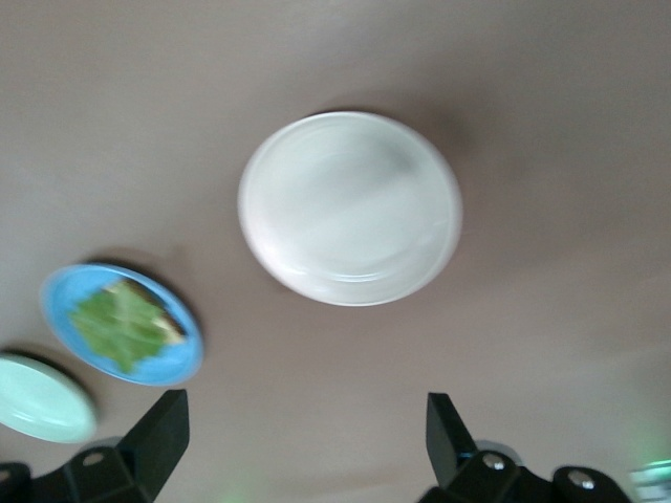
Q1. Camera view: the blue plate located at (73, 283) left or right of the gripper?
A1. left

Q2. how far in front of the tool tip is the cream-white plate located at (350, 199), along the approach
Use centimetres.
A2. 23.1

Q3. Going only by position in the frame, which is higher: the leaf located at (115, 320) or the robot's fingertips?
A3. The leaf located at (115, 320)

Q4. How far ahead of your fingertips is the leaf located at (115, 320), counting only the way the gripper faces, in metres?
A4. 0.319

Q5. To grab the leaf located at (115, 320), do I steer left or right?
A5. left

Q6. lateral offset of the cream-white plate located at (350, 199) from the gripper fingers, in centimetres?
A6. 2.5 to the right

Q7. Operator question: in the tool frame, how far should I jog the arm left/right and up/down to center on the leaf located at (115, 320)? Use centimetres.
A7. 25.4 to the left and 5.8 down

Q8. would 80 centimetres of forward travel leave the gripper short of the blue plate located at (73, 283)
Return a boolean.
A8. False

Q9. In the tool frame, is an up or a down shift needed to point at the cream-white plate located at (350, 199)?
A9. up

